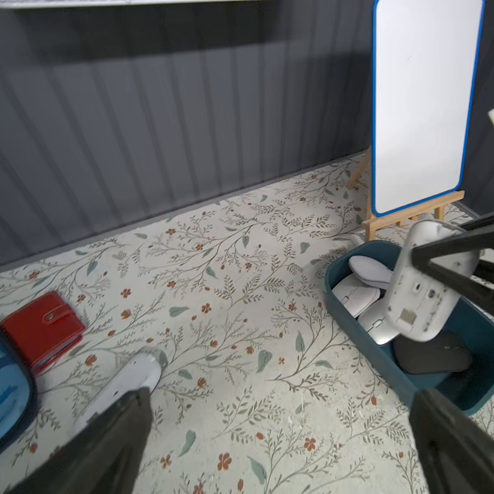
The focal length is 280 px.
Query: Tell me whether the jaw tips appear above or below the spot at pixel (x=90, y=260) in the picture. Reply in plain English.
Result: The jaw tips appear below the spot at pixel (x=90, y=260) in the picture.
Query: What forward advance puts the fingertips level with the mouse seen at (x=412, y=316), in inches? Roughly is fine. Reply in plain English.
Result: The forward offset of the mouse seen at (x=412, y=316) from the gripper's fingertips along the approach axis is 5 inches.
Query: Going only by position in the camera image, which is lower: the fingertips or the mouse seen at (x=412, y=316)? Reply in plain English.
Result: The fingertips are lower in the camera image.
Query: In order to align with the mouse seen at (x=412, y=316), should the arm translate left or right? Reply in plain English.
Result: From the hand's current position, the mouse seen at (x=412, y=316) is to the right.
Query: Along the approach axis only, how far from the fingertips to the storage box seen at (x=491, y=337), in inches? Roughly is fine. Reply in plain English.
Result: The axial distance from the jaws to the storage box seen at (x=491, y=337) is 9 inches.
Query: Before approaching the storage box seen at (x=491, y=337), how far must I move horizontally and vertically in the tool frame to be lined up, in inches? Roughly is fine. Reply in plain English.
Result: To line the gripper up with the storage box seen at (x=491, y=337) in its own frame, it should move 12 inches right and 7 inches down.
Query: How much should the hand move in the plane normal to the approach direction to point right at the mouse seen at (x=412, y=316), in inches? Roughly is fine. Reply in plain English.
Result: The sideways and vertical offset from the gripper's axis to the mouse seen at (x=412, y=316) is 5 inches right and 3 inches down.
